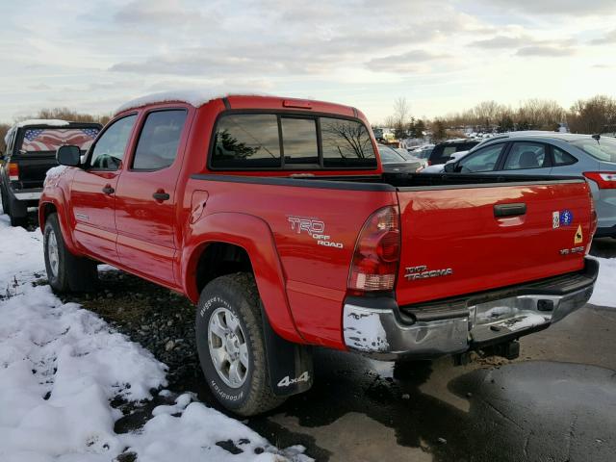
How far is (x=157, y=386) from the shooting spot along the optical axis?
3.64 m

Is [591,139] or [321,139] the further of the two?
[591,139]

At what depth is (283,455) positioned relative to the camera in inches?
110

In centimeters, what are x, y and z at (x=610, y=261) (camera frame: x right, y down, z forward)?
(377, 38, 661)

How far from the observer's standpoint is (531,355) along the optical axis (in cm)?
411

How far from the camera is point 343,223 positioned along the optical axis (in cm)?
247

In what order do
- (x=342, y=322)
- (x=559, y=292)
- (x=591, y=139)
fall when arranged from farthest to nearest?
(x=591, y=139), (x=559, y=292), (x=342, y=322)

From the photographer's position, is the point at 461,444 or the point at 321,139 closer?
the point at 461,444

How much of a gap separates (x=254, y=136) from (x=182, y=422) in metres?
2.01

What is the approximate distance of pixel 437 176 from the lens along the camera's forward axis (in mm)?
4379

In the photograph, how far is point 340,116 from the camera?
4.54 m

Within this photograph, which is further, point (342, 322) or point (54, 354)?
point (54, 354)

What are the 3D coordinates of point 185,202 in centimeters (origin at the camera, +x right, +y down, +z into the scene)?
(-81, -19, 352)

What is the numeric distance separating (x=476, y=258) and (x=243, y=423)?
65.5 inches

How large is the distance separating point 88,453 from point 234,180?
1.68 m

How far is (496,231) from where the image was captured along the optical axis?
2.77 metres

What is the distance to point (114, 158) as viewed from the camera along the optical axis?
15.1ft

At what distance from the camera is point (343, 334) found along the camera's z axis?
2.52 meters

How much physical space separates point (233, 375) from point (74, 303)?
285cm

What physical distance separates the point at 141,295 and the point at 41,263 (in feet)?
8.97

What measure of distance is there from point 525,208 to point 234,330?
5.99ft

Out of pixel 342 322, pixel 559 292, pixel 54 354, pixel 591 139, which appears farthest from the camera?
pixel 591 139

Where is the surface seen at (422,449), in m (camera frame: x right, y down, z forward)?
(0.62, 1.18, 2.87)
